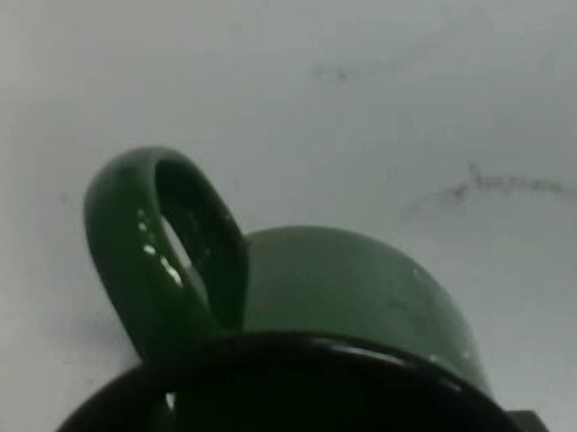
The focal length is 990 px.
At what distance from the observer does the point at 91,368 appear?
0.30 meters

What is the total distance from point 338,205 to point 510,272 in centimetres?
5.4

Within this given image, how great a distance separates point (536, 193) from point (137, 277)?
170 mm

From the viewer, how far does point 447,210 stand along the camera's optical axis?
288mm

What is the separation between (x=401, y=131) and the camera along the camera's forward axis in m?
0.29

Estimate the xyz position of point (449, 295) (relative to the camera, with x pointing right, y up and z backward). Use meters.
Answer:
(0.047, -0.023, -0.286)

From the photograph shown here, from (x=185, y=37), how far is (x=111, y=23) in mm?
21

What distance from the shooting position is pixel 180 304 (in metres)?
0.14

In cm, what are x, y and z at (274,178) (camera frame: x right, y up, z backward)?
(-0.4, 1.1, -29.2)

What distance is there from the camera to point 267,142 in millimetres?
291

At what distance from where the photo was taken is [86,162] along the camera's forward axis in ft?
0.97

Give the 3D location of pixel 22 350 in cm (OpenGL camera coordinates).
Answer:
(-8.0, -4.1, -30.3)

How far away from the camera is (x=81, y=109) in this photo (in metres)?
0.29

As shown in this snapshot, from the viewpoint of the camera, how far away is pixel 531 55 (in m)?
0.28

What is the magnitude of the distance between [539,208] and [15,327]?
15.9cm

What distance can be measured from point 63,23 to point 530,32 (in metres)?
0.13

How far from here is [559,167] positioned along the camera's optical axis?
0.28m

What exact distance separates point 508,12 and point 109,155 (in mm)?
121
